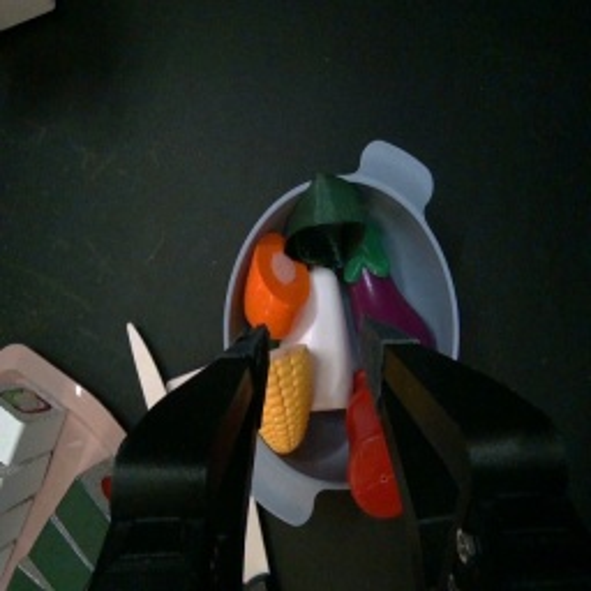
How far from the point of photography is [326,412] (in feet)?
0.70

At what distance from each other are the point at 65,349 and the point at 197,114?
0.15m

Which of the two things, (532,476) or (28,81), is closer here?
(532,476)

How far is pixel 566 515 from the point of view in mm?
69

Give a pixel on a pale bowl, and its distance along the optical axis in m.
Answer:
(419,266), 0.197 m

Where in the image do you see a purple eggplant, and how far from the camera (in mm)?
[382, 303], 198 mm

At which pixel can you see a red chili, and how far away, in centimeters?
(370, 451), 15.1 centimeters

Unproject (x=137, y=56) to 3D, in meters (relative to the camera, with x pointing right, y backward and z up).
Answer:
(-0.113, -0.256, 0.132)

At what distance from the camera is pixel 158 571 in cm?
6.5

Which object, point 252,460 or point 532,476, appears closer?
point 532,476

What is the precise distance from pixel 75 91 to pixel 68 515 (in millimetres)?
215

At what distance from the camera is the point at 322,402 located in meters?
0.19

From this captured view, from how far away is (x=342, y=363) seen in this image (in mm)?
197

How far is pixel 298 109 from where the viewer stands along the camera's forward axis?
24.2cm

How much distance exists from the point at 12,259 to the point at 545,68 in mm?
372

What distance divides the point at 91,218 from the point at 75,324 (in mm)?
57

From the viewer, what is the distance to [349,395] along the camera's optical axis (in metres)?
0.20

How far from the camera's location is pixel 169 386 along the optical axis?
0.24 meters

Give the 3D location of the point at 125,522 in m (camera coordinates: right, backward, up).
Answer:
(-0.033, -0.071, -0.032)

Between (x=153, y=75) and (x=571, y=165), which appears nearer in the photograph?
(x=571, y=165)
